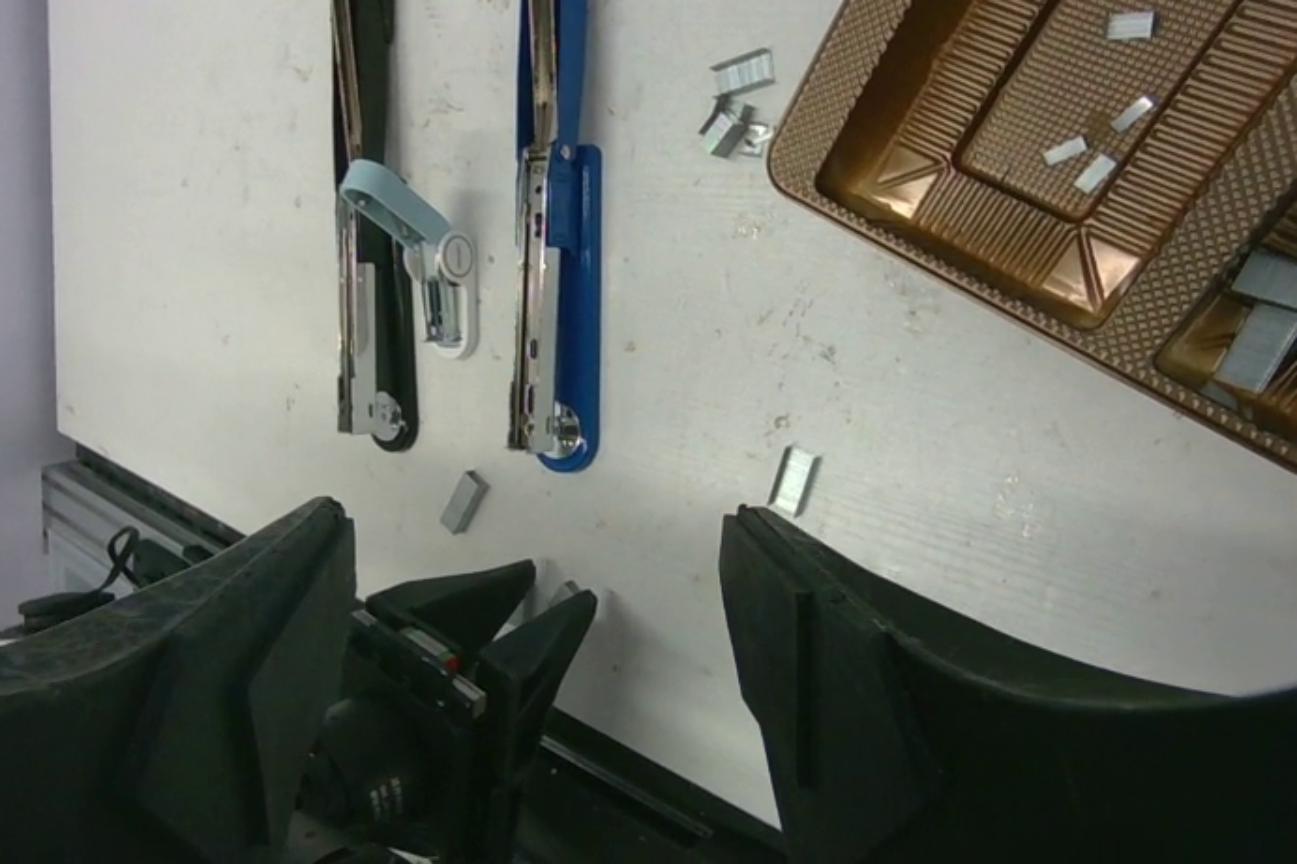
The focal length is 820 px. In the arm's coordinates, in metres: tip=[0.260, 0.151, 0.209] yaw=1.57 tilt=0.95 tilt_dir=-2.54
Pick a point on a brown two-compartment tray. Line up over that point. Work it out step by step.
Brown two-compartment tray: pixel (969, 68)
Spot straight below the gripper: (876, 403)
Error right in the image ≈ 0.027 m
Error up in the image ≈ 0.117 m
Image right, in the arm's axes = (cos(yaw), sin(yaw)) = (cos(1.57), sin(1.57)) = (0.001, 1.000)
Image up, in the arm's axes = (-sin(yaw), cos(yaw)) = (-1.000, 0.001)
Move = error right · image right + error up · image up = 0.027 · (0.001, 1.000) + 0.117 · (-1.000, 0.001) = (-0.117, 0.027) m
Goal = tip + move = (0.260, 0.151) + (-0.117, 0.027) = (0.143, 0.178) m
Length of the move = √((-0.117)² + 0.027²) = 0.120 m
Lined up already (within 0.02 m)? 0.120 ≥ 0.02, so no
